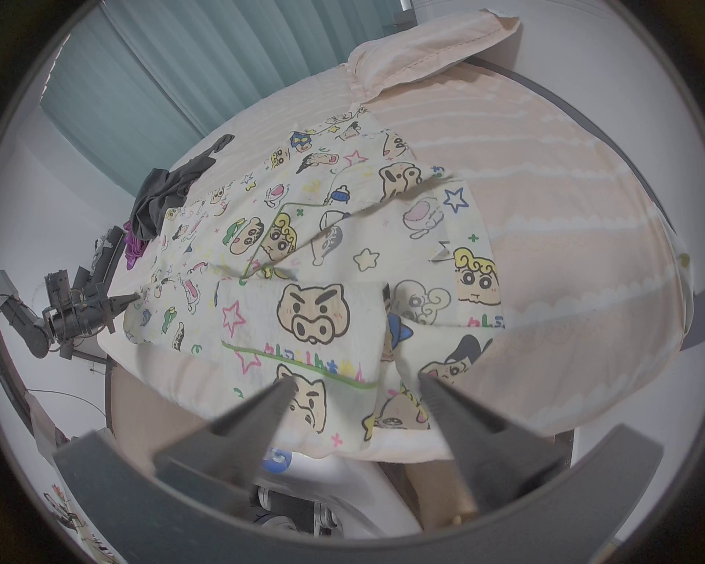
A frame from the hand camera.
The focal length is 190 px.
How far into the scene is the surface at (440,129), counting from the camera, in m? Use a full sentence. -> The z-distance from the camera to the surface at (440,129) is 0.212 m.
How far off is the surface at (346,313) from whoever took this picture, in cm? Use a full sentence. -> In camera coordinates, the surface at (346,313) has a depth of 11.2 cm.
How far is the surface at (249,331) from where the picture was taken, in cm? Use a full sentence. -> In camera coordinates, the surface at (249,331) has a depth of 14.2 cm.
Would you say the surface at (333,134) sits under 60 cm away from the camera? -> yes
